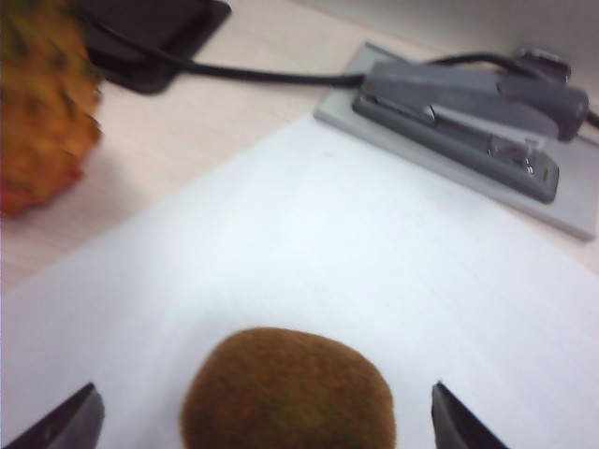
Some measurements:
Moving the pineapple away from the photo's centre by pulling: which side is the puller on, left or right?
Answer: left
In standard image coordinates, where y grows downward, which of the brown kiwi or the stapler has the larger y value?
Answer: the brown kiwi
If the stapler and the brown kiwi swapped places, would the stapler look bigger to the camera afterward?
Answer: yes
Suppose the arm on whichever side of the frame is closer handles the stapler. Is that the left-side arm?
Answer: no
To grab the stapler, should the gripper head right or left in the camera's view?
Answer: right
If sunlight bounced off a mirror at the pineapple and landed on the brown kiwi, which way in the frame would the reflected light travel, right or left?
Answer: right
